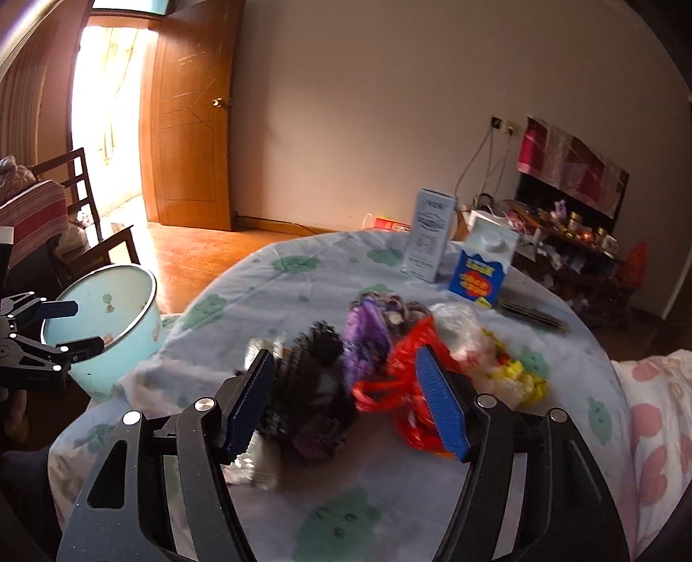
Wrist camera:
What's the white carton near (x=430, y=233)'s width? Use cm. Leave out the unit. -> 5.7
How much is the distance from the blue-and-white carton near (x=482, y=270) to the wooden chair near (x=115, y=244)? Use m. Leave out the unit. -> 1.249
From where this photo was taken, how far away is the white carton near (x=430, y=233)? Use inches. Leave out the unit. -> 14.0
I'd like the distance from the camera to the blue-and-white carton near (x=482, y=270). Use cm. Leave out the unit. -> 33.2
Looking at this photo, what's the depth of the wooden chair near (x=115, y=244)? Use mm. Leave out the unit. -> 811
